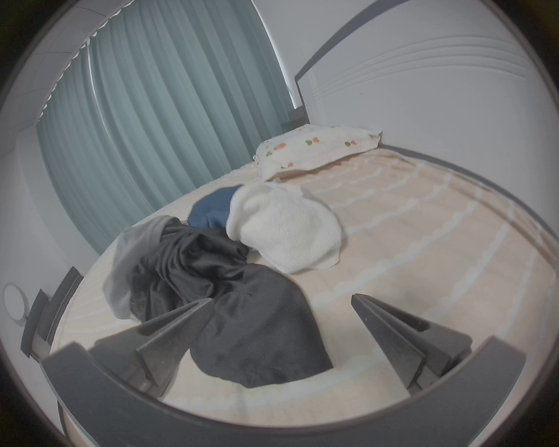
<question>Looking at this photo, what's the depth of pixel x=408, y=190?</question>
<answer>approx. 24 centimeters</answer>
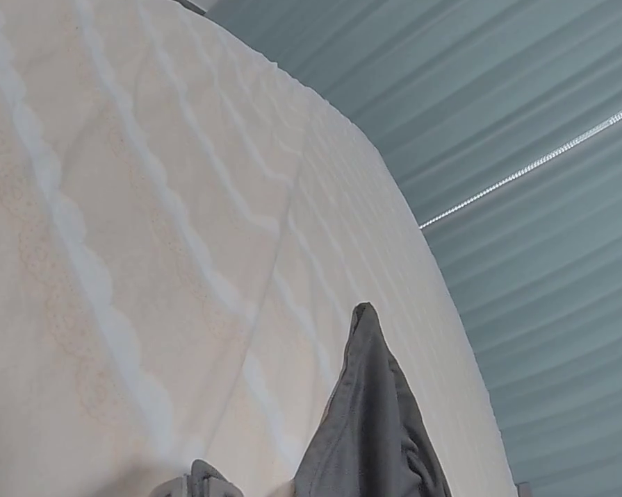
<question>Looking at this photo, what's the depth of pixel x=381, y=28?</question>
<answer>approx. 160 centimeters</answer>
